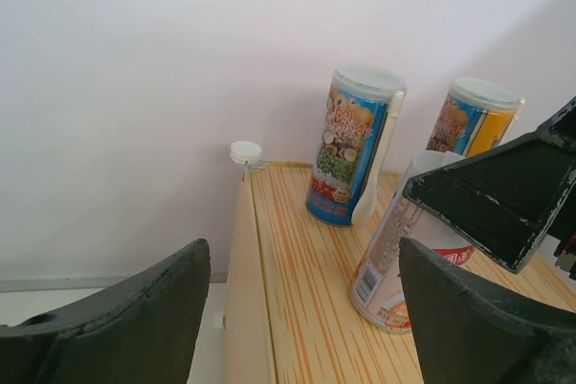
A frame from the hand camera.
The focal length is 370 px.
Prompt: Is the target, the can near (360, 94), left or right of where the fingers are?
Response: Going by the photo, right.

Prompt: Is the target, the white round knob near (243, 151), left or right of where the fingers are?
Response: Going by the photo, left.

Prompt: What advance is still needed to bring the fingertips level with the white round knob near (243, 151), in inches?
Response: Roughly 9.1 in.

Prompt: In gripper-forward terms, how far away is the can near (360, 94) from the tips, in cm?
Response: Around 17.8 cm to go.

